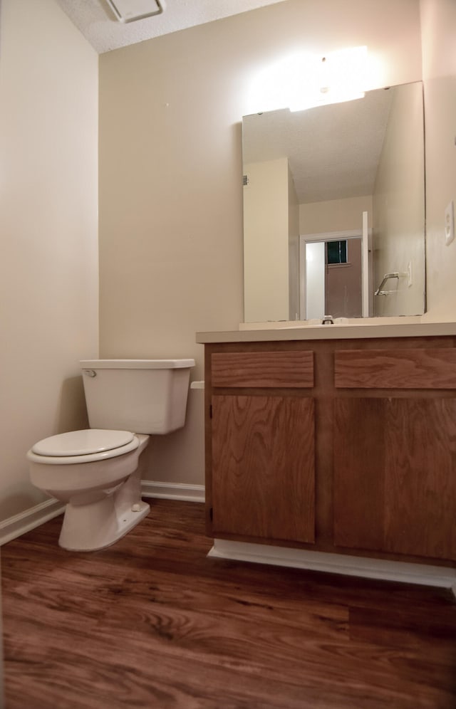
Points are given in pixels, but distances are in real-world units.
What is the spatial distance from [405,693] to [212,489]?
2.29ft

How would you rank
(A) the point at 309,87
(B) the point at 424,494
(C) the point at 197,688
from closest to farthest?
(C) the point at 197,688, (B) the point at 424,494, (A) the point at 309,87

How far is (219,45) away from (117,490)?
2.23 m

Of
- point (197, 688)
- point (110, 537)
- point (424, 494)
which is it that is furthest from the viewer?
point (110, 537)

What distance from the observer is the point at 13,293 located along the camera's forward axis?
1.54m

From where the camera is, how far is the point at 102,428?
5.78 feet

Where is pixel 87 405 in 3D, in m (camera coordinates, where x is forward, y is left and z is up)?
(1.77, 0.67, -0.24)

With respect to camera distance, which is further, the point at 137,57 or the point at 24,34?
the point at 137,57

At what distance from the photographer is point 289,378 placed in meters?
1.18

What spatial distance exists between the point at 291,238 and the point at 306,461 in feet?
3.55

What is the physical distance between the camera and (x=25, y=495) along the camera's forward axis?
5.18 ft

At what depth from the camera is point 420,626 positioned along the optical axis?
988 millimetres

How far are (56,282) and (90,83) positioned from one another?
1158 mm

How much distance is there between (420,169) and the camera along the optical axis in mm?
1562

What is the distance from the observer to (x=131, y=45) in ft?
6.61

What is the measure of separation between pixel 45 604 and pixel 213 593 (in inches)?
19.5

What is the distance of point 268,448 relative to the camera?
1201 millimetres

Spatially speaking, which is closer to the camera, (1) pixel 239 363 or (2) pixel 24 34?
(1) pixel 239 363

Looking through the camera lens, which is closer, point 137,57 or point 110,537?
point 110,537

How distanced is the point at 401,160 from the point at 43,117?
1632 millimetres

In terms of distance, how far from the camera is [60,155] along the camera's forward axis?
1.80 metres

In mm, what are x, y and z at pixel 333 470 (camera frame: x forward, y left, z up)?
(1144, -328, -359)

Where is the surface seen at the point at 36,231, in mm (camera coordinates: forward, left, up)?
(1663, 863, 554)
